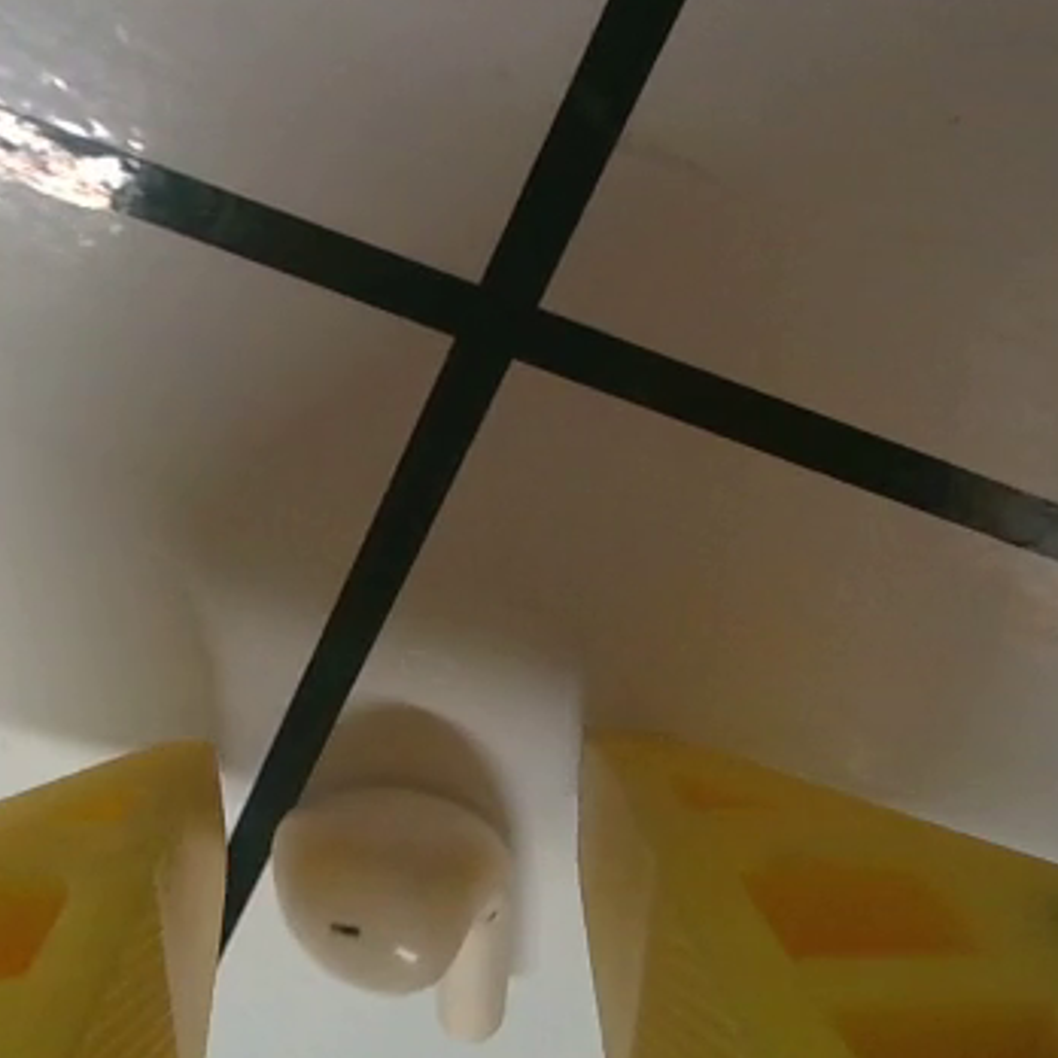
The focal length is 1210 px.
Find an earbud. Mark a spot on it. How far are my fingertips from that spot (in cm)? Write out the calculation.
Where the fingertips would meet: pixel (396, 802), depth ≈ 9.3 cm
Earbud: pixel (393, 877), depth ≈ 9.3 cm
Forward = object depth - fingertip depth = 9.3 - 9.3 = 0.0 cm
Right of the fingertips ≈ 0.0 cm
Down from the fingertips ≈ 0.6 cm
Distance = sqrt(forward^2 + right^2 + down^2) = sqrt(0.0^2 + 0.0^2 + 0.6^2) = 0.6 cm
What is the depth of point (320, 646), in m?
0.092
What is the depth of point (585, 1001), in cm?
11.0
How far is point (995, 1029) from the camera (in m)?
0.057
